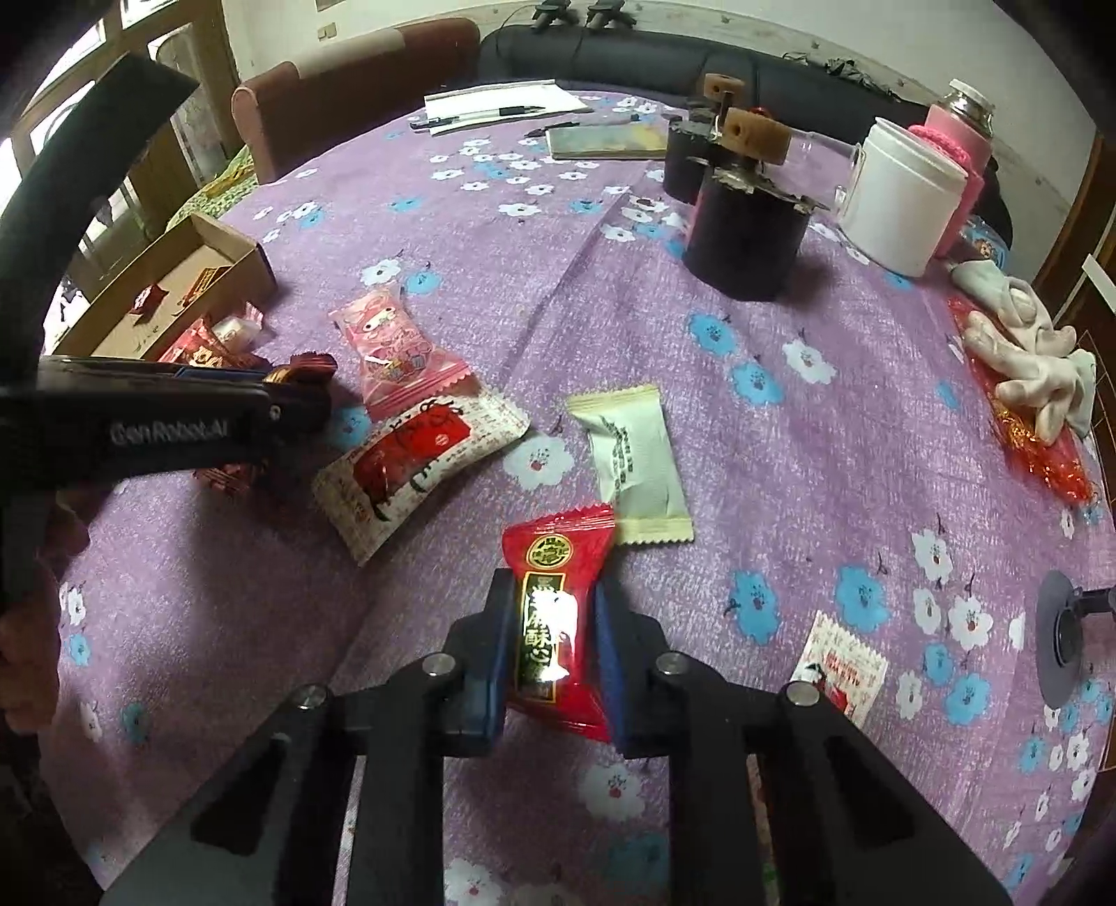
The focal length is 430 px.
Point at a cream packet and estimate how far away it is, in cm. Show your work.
Position in the image: (635, 461)
Opposite edges: (596, 477), (673, 458)
Size in pixels = √((673 − 596)² + (477 − 458)²) = 79 px
Physical size ≈ 2.6 cm
Depth = focal length × physical size / size in pixels = 430 × 2.6 / 79 = 14.2 cm
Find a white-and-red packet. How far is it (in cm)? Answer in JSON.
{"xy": [412, 467], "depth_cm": 13.4}
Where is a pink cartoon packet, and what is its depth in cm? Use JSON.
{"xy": [391, 349], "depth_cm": 15.2}
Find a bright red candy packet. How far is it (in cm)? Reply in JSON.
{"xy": [555, 628], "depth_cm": 10.0}
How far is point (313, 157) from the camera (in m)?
0.911
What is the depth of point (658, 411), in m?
0.142
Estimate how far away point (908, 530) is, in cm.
12.9
